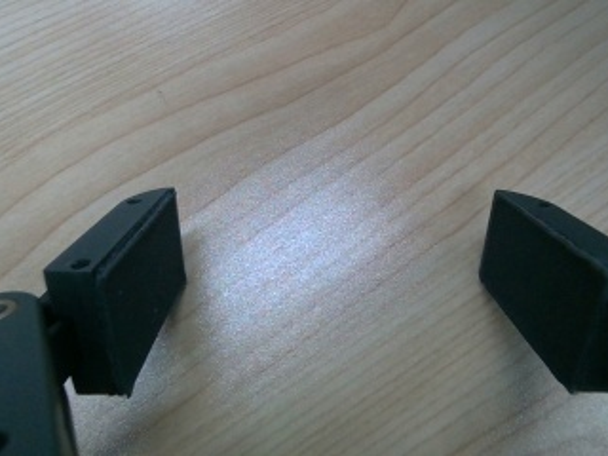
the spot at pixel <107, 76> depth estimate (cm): 12
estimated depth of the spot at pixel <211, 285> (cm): 10
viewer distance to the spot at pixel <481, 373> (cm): 9
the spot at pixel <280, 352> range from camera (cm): 10
